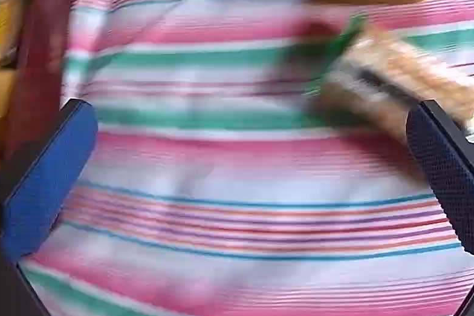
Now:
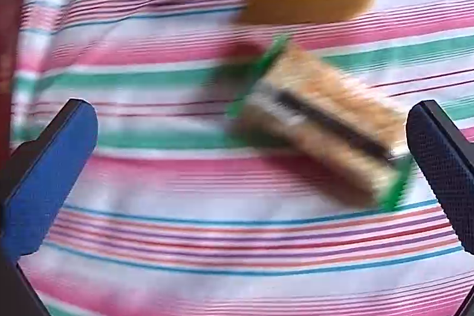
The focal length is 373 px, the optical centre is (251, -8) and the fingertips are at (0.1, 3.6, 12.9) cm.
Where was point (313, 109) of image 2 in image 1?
[394, 86]
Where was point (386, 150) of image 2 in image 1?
[464, 128]
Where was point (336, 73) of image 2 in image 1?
[414, 52]
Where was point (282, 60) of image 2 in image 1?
[359, 39]
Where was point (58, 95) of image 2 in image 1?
[115, 74]
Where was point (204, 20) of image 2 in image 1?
out of view
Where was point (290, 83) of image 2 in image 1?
[371, 61]
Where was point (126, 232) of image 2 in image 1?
[188, 218]
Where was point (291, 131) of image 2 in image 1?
[373, 108]
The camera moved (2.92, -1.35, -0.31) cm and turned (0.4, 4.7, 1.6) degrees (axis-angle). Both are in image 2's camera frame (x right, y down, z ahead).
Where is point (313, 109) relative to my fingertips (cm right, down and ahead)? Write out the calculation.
Same point in image 1: (394, 86)
Lens distortion: too large to triangulate
Depth by eye ≈ 19.3 cm
Right of the camera ≈ 3.4 cm
Down from the camera ≈ 6.3 cm
From the fingertips = (right, down, depth) − fingertips = (3.4, 6.3, 19.3) − (0.1, 3.6, 12.9) = (3.3, 2.7, 6.4) cm
Would closing now pinch that exact spot? no
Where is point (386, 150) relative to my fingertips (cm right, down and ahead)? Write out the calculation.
Same point in image 1: (464, 128)
Lens distortion: too large to triangulate
Depth by eye ≈ 17.1 cm
Right of the camera ≈ 7.0 cm
Down from the camera ≈ 8.1 cm
From the fingertips = (right, down, depth) − fingertips = (7.0, 8.1, 17.1) − (0.1, 3.6, 12.9) = (6.9, 4.5, 4.2) cm
Would closing now pinch that exact spot? no
